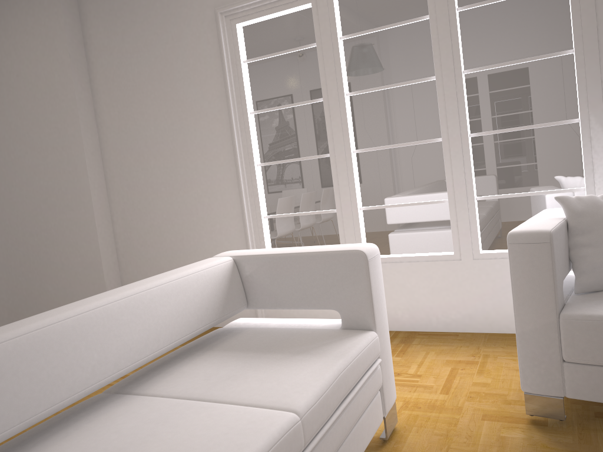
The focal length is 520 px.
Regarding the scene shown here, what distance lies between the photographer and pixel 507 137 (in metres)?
3.28

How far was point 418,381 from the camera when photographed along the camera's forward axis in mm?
2828

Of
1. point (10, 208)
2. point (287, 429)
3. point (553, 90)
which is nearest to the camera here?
point (287, 429)

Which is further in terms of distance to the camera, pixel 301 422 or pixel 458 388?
pixel 458 388

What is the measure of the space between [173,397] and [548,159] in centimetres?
261

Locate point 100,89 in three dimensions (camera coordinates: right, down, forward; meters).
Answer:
(-1.77, -1.11, 4.62)

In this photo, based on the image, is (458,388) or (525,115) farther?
(525,115)

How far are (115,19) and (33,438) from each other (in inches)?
151

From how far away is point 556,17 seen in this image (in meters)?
3.08

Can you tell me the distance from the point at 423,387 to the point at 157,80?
3.17m

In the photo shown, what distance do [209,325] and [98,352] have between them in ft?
1.88

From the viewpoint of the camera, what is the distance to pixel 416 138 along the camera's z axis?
3.52 meters

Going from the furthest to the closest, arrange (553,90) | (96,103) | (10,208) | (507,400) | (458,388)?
(10,208) > (96,103) > (553,90) > (458,388) > (507,400)

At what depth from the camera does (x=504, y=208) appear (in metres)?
3.34

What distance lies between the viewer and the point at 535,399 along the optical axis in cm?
225

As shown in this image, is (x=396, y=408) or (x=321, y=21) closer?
(x=396, y=408)

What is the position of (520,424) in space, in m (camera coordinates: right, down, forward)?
(0.95, 0.91, 2.26)

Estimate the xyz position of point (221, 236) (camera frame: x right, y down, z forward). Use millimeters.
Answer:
(-656, 173, 4262)

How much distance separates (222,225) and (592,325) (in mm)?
2839

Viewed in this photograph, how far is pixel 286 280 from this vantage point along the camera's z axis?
2.33 m

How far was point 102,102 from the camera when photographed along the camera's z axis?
463 cm

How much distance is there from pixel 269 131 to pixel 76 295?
8.01ft

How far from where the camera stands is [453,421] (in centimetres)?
236
